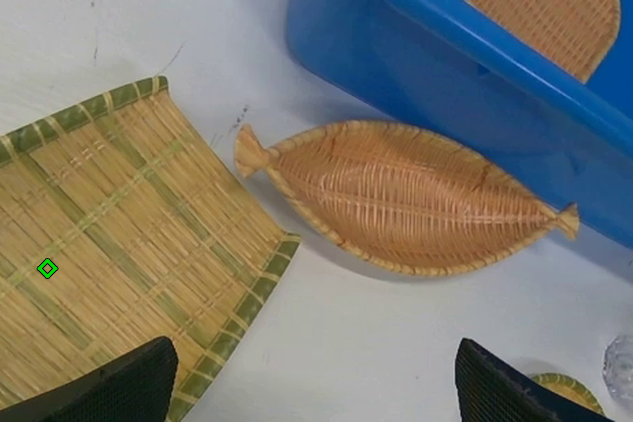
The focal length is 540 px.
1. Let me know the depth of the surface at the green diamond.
About 28.4 cm.
